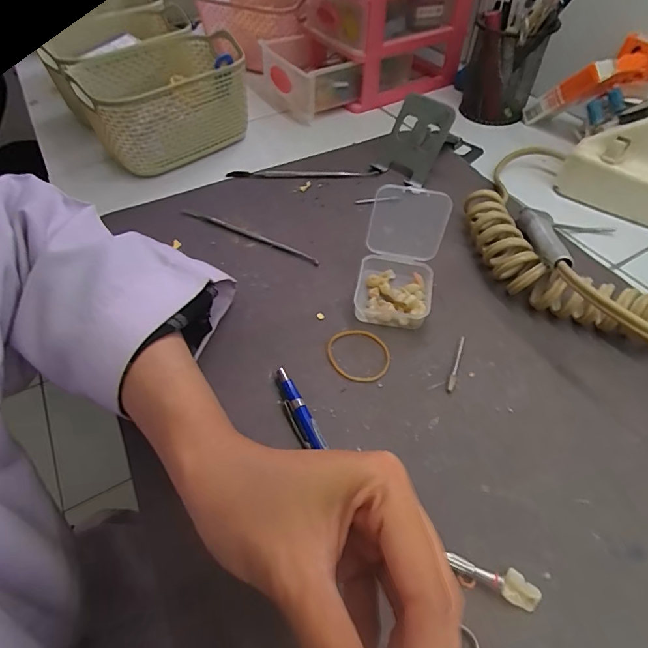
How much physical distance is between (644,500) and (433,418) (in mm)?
121

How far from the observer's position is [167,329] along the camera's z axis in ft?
0.766

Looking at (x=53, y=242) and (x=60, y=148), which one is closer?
(x=53, y=242)

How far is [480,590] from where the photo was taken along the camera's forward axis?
20.7 cm

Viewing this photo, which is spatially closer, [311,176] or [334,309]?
[334,309]

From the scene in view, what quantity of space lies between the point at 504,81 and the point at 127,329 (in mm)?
493

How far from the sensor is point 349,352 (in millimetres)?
296

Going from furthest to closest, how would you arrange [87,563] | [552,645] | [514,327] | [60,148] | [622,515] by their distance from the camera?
[60,148], [87,563], [514,327], [622,515], [552,645]

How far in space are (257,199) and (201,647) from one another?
0.358 m

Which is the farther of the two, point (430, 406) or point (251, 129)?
point (251, 129)

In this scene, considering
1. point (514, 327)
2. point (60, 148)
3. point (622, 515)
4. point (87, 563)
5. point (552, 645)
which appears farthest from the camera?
point (60, 148)

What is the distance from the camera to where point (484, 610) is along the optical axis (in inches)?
7.96

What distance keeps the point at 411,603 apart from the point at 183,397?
129 millimetres

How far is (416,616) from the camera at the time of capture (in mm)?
127

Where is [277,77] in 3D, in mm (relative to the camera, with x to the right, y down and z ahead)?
(-59, -312, 526)

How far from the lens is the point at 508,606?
204mm

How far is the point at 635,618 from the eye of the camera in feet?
0.659

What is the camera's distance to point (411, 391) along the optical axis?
280 millimetres

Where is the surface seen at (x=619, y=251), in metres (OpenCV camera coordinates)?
(0.264, -0.064, 0.372)

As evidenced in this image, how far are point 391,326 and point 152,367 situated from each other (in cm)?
17.1

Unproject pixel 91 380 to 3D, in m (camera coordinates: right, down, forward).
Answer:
(-0.127, 0.031, 0.227)

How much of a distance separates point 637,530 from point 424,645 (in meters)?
0.174

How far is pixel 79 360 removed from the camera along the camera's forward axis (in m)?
0.225
